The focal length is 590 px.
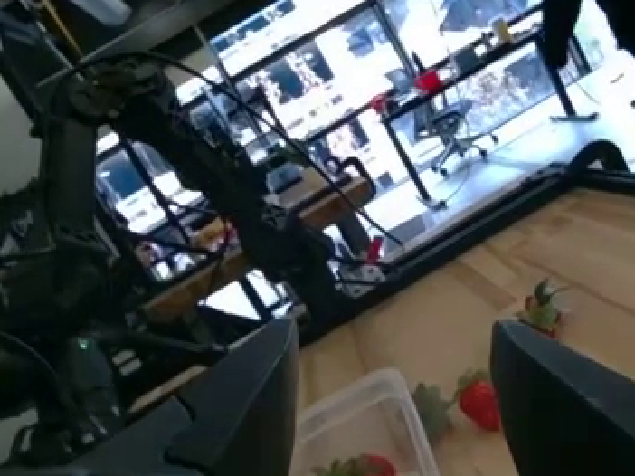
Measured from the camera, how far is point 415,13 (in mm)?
3954

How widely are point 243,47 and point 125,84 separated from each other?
3.596 meters

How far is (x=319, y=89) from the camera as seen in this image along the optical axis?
13.202 ft

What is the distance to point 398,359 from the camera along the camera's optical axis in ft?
1.928

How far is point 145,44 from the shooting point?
3.963 m

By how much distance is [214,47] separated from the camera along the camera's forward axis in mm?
4007

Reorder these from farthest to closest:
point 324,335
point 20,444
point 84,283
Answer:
point 324,335
point 84,283
point 20,444

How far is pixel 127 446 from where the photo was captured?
0.204 feet

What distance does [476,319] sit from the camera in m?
0.574

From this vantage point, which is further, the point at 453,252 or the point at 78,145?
the point at 453,252

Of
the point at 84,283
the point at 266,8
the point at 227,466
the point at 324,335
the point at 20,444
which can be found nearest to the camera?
the point at 227,466

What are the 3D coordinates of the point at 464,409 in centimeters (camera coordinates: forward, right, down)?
(42.7, 10.9, 12.7)

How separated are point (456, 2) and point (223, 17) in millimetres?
1574

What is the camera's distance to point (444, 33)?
3.979 m

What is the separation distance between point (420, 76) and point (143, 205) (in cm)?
199.9

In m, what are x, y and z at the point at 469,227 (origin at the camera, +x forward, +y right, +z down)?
(0.779, 0.205, -0.015)

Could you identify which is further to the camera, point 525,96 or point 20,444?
point 525,96

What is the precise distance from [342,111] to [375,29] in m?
0.587

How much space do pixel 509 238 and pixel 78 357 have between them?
1.646 feet

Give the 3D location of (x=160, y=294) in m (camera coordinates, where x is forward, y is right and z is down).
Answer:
(1.833, -0.477, 0.172)

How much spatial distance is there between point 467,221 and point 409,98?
3.361 meters

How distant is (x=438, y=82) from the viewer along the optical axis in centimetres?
396.9

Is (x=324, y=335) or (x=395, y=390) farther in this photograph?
(x=324, y=335)
